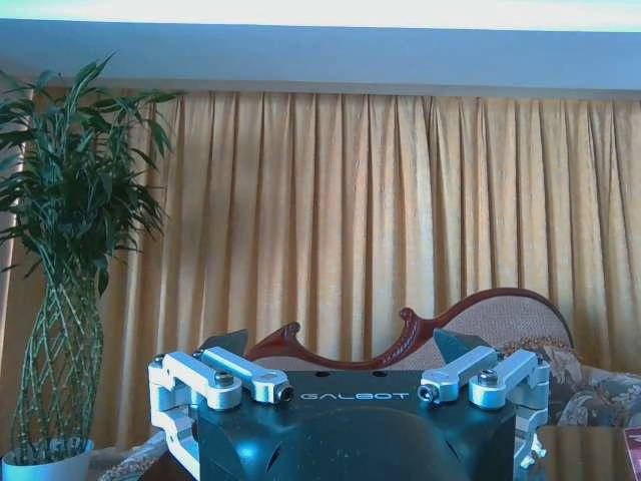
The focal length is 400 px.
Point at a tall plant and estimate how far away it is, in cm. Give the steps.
Pixel: (78, 204)
Edges: (87, 65), (87, 440)
Span in the image = 440 - 65 = 375 px
Real span: about 166.9 cm
Depth = focal length * real span / span in the image = 400 * 166.9 / 375 = 178.0 cm
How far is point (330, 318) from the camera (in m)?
2.441
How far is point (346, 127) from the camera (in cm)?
259.1
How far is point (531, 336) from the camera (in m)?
1.813
